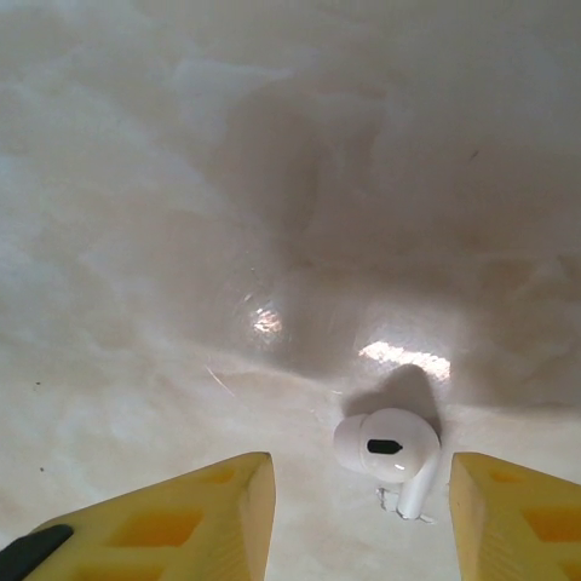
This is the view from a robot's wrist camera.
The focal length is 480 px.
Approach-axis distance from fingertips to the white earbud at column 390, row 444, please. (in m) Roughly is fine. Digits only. 0.01
